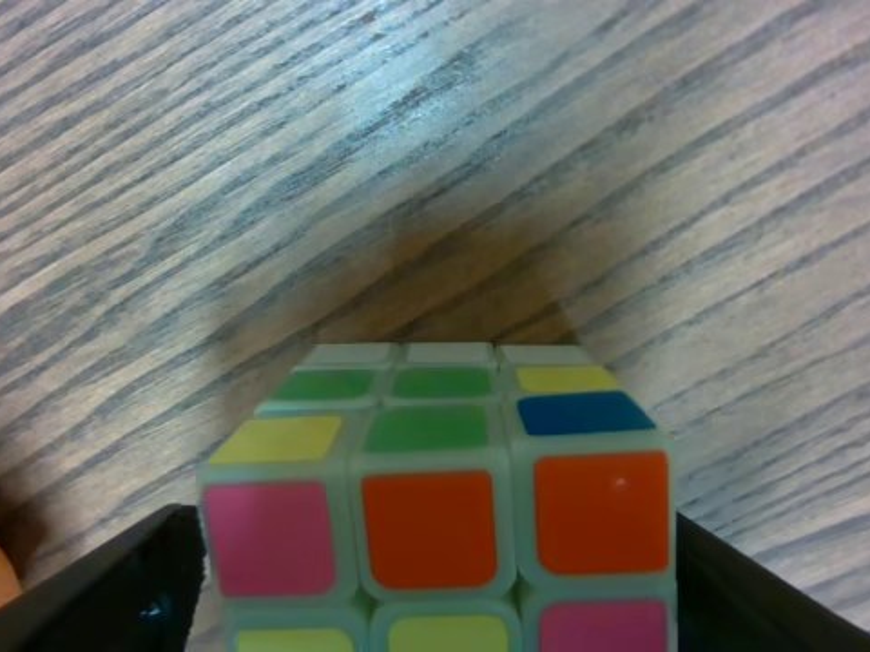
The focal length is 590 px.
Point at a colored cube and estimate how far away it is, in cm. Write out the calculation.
Position in the image: (432, 460)
Endpoints: (428, 407), (434, 595)
Apparent span = √((434 − 428)² + (595 − 407)²) = 188 px
Real span ≈ 2.4 cm
Depth = focal length × real span ÷ apparent span = 590 × 2.4 ÷ 188 = 7.5 cm
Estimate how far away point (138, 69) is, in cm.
11.3
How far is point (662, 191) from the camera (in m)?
0.11
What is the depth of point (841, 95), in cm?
10.8
